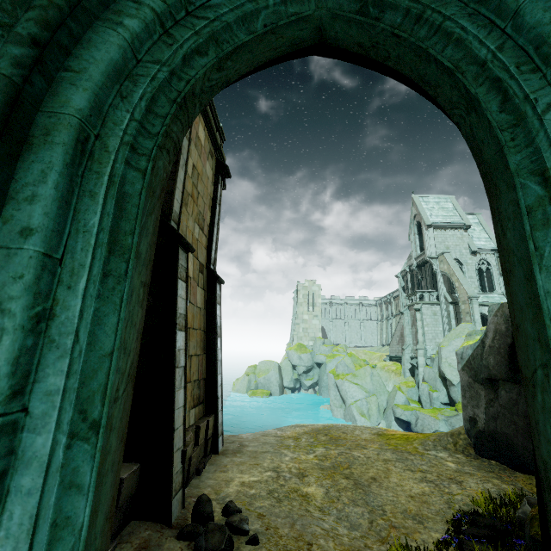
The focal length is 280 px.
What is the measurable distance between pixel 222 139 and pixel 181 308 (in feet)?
28.6

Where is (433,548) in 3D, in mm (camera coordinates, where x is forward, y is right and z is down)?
(5062, 2903, 5023)

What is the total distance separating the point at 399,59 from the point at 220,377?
10.0 m

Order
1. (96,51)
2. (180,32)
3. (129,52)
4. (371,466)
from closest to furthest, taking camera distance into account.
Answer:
(96,51), (129,52), (180,32), (371,466)

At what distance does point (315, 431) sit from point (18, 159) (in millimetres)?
13859

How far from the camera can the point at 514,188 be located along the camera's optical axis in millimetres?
938

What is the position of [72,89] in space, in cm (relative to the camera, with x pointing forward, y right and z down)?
(90, -67, -61)

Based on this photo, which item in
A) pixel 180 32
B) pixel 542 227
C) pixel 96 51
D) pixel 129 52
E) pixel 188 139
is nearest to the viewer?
pixel 542 227

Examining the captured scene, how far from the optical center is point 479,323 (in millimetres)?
26594

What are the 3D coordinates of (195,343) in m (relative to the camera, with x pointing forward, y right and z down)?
(8.39, -2.45, 2.06)

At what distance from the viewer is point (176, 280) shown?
6.25 m

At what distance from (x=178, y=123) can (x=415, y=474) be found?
1044cm

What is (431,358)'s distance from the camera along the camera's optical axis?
2847 centimetres

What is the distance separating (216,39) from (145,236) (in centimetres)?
87

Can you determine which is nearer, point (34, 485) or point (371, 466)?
point (34, 485)

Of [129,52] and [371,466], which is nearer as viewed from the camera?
[129,52]

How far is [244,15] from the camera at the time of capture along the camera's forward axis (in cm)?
113

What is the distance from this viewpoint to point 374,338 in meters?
66.1

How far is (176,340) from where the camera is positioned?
19.9 feet

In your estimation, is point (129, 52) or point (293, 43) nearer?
point (129, 52)

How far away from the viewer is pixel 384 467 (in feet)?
27.7

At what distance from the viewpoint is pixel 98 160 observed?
94 cm

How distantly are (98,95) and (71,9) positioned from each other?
25 cm
